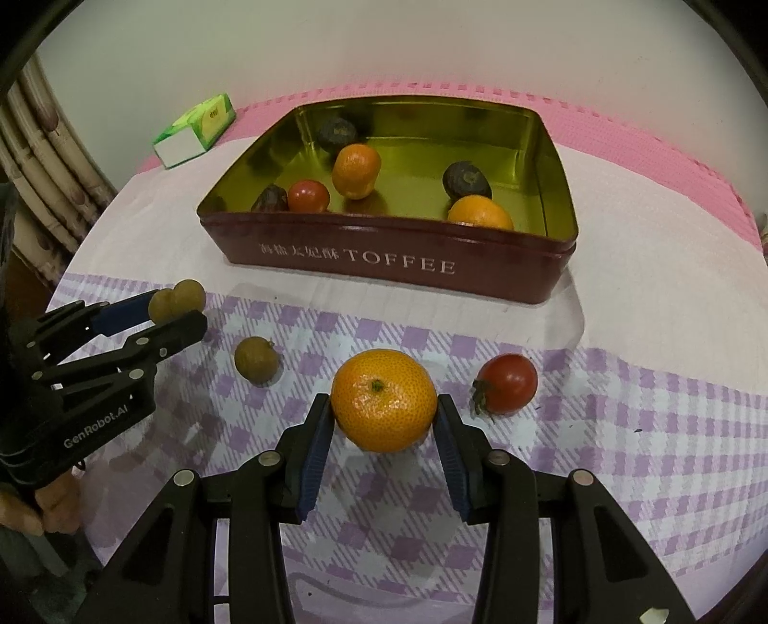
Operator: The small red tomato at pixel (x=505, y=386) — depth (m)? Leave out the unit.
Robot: 0.116
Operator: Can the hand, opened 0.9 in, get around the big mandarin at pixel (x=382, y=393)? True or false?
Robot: False.
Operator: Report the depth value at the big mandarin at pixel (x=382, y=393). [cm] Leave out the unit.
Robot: 10.2
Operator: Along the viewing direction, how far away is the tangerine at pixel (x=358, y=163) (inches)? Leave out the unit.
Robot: 7.1
